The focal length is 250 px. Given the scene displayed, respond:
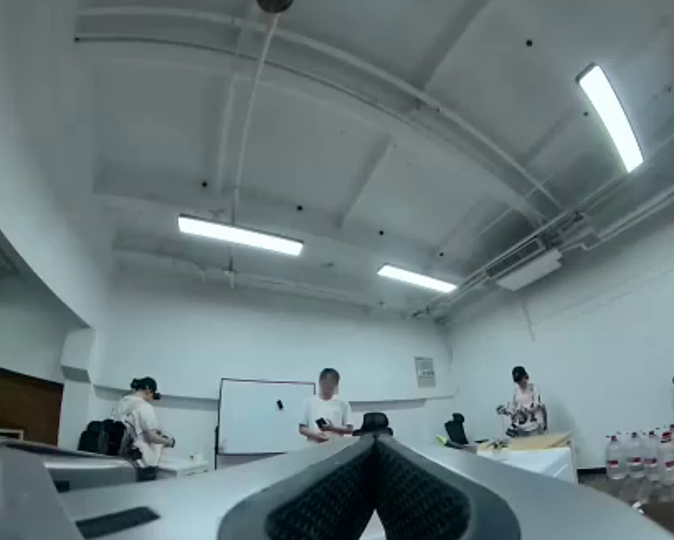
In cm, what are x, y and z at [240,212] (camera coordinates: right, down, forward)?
(-108.9, -66.4, 283.3)

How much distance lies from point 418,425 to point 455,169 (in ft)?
12.541

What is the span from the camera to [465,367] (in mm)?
3944

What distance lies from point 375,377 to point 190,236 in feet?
10.912

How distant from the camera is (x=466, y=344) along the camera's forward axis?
4.074 m

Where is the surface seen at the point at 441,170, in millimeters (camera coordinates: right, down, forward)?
(1089, -1108, 2525)

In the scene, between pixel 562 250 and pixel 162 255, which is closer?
pixel 562 250

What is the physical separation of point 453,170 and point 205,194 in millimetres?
2695

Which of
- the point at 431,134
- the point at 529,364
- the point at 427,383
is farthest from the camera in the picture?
the point at 427,383

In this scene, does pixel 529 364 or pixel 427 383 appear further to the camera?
pixel 427 383

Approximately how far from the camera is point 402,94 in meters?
1.960

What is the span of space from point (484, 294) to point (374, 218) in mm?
2547

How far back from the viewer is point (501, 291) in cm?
367.7

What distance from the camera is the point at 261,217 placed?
287.4 centimetres

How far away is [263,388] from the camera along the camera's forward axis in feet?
9.440

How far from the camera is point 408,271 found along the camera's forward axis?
293.3 centimetres

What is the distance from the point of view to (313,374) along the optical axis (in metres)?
3.419

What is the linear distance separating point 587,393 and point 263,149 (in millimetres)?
4672

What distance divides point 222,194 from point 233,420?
2.561m

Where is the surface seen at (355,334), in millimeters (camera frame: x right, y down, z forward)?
(296, 1047, 3979)

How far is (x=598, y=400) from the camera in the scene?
1.739m

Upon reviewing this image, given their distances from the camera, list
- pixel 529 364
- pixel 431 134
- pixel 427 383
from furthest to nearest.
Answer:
1. pixel 427 383
2. pixel 529 364
3. pixel 431 134
